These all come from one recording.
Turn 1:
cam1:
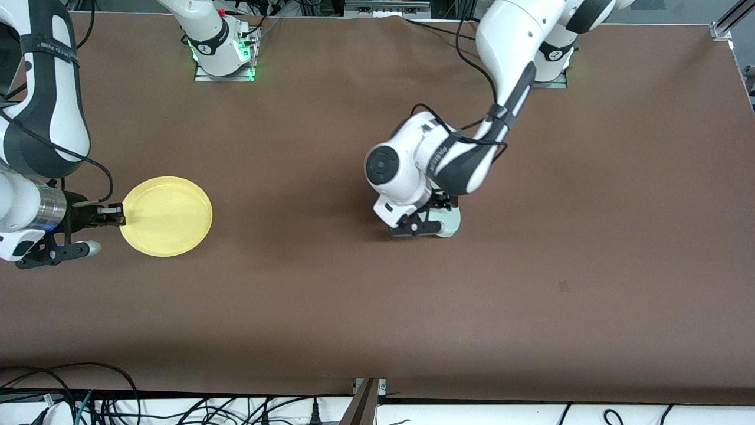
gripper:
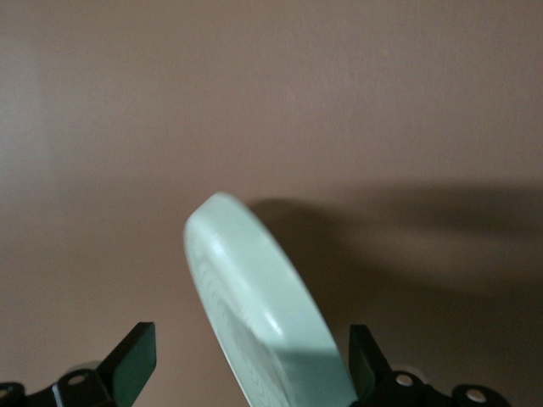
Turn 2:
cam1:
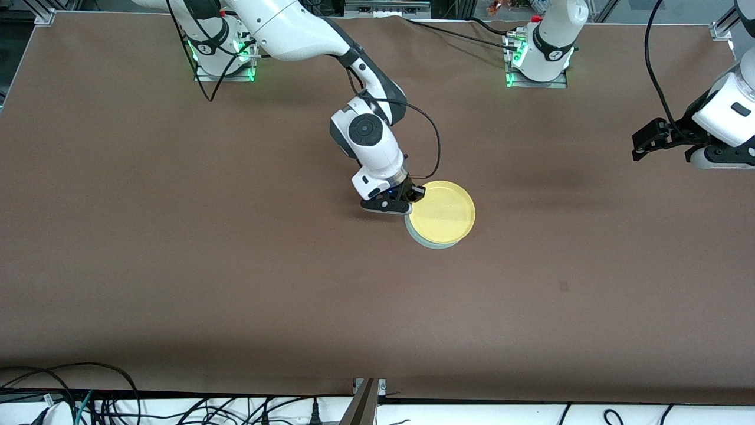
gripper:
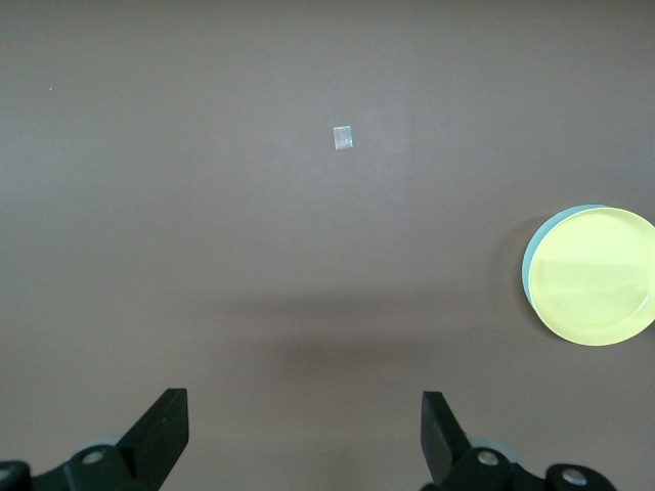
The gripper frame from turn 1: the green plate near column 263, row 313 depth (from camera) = 12.7 cm.
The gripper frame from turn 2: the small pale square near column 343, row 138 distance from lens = 54.0 cm.
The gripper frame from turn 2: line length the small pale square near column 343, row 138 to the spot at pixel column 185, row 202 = 23.9 cm.
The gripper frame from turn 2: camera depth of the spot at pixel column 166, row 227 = 56.9 cm.
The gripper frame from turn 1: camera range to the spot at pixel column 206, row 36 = 23.8 cm.
